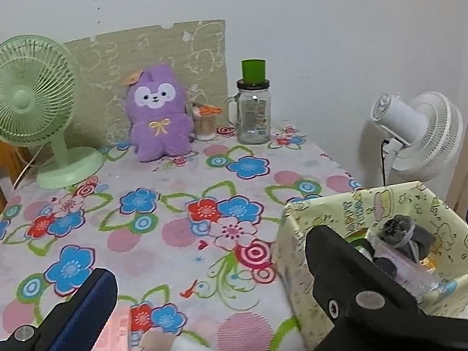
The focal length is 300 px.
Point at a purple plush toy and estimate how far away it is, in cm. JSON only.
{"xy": [155, 101], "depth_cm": 59.3}
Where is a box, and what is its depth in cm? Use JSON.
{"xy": [462, 257], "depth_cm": 24.9}
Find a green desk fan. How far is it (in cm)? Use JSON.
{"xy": [28, 80], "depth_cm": 38.1}
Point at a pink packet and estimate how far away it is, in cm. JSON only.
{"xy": [113, 344], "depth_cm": 25.3}
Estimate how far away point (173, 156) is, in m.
0.625
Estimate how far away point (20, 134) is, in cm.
42.7
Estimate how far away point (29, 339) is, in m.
0.062
